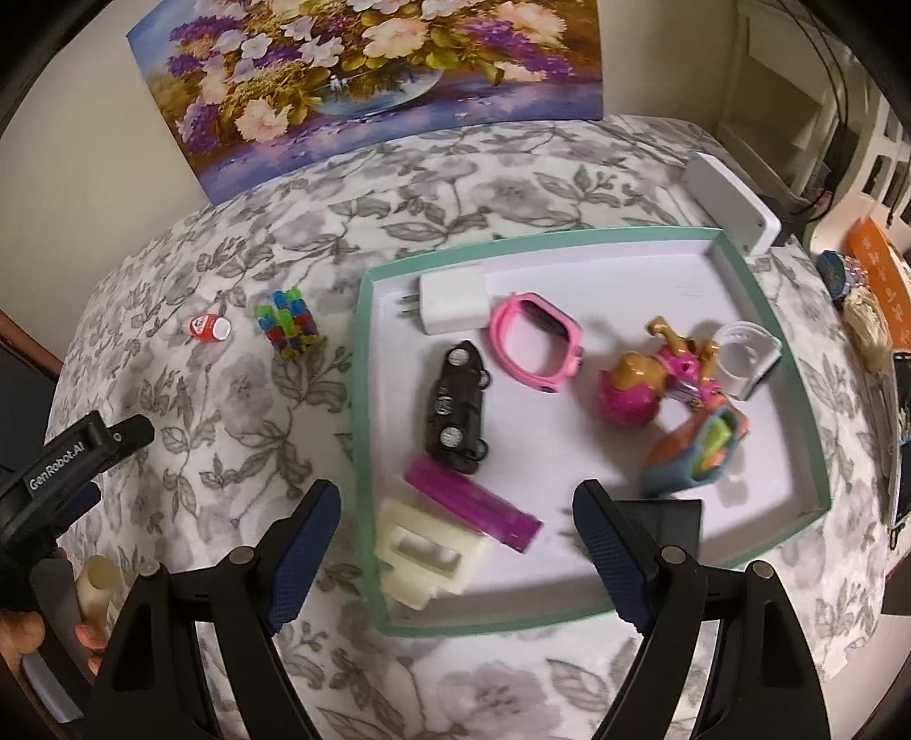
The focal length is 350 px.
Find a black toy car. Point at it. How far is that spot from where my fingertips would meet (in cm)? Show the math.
Where the fingertips would meet: pixel (456, 487), depth ≈ 12.9 cm
Black toy car: pixel (454, 443), depth ≈ 16.8 cm
Forward = object depth - fingertip depth = 16.8 - 12.9 = 3.9 cm
Right of the fingertips ≈ -0.1 cm
Down from the fingertips ≈ -1.1 cm
Total distance = √(forward² + right² + down²) = √(3.9² + (-0.1)² + (-1.1)²) = 4.1 cm
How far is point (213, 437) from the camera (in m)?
0.237
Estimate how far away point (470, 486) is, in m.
0.184
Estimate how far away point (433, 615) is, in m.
0.167
